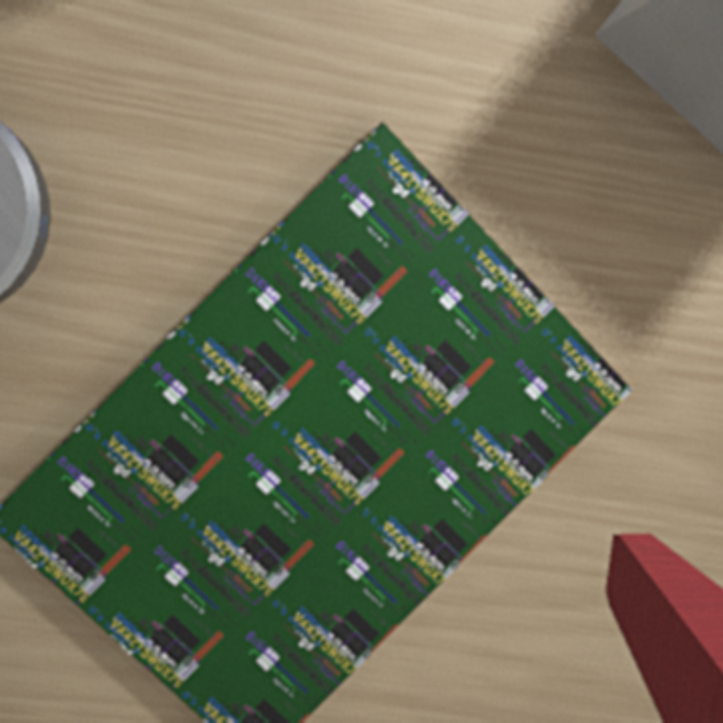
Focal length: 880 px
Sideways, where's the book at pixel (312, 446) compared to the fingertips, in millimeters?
Around 21 mm right.
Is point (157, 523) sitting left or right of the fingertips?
From what I can see, left.
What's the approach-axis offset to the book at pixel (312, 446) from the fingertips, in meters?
0.227 m more.
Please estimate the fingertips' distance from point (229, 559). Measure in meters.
Something like 0.255 m.
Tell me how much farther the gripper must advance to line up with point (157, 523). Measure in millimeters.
211 mm along the approach axis.
